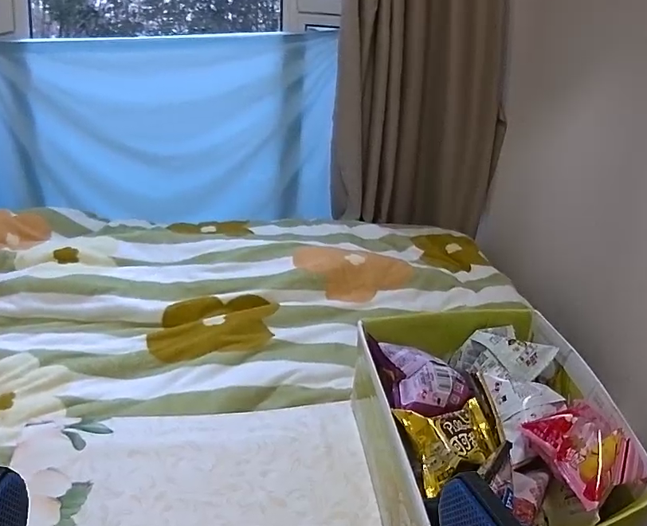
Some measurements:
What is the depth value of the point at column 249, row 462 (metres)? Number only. 0.51
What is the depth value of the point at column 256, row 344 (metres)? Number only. 0.97
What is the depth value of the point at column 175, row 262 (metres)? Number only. 1.21
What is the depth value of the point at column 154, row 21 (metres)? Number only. 1.43
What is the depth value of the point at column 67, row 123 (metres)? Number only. 1.48
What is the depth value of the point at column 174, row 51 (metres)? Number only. 1.48
